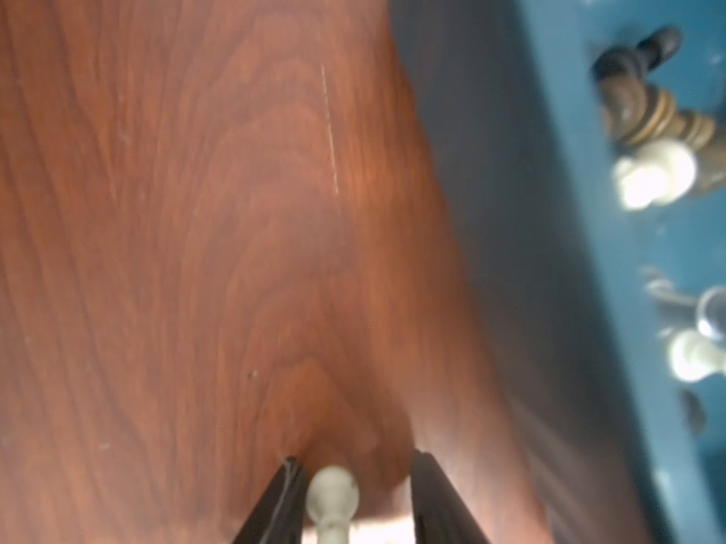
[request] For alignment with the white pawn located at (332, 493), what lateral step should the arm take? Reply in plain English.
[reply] 0.9 cm to the left to line up with the white pawn located at (332, 493).
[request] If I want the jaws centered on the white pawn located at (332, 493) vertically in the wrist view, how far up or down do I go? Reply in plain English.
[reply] About 0.6 cm down.
